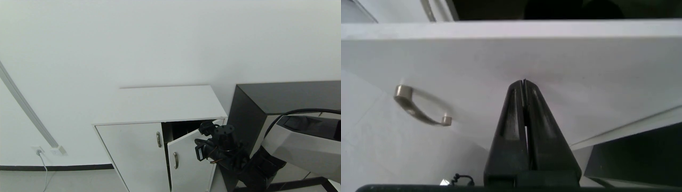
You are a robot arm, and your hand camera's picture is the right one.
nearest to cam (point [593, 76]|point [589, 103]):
point [593, 76]
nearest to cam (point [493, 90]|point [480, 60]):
point [480, 60]
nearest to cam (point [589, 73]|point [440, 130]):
point [589, 73]
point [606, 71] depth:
0.137 metres
